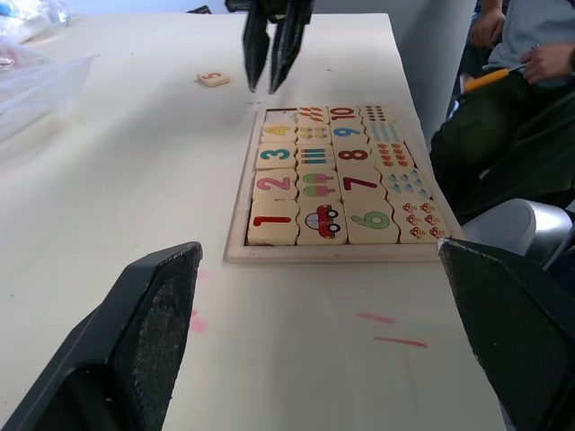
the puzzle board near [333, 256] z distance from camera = 187 millimeters
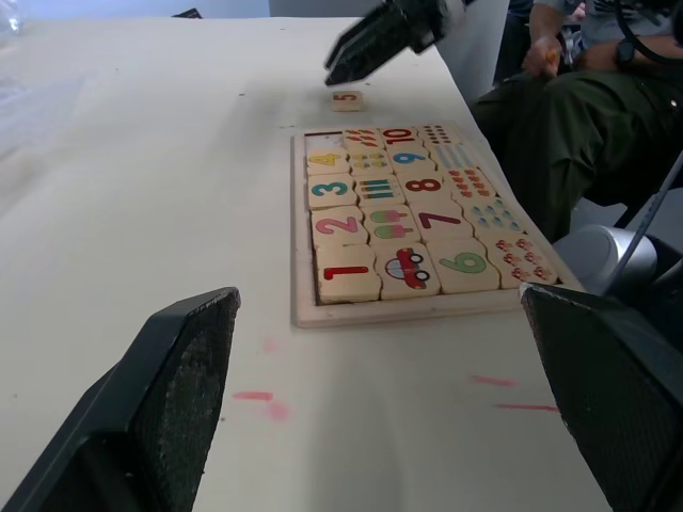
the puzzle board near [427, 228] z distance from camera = 223 millimeters
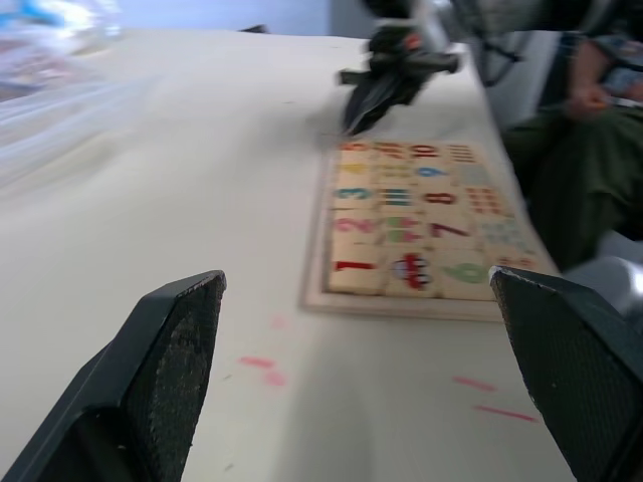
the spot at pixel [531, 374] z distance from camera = 82 millimeters
